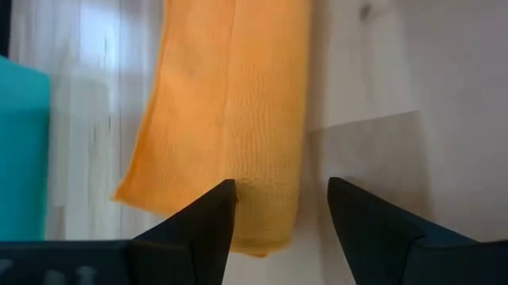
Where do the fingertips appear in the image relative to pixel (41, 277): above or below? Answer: above
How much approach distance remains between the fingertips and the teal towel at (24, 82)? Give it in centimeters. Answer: 19.7 cm
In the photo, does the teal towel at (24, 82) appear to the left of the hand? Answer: yes
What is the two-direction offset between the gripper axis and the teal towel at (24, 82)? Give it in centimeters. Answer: 27.3 cm to the left; 2.3 cm up
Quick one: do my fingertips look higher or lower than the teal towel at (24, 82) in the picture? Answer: lower
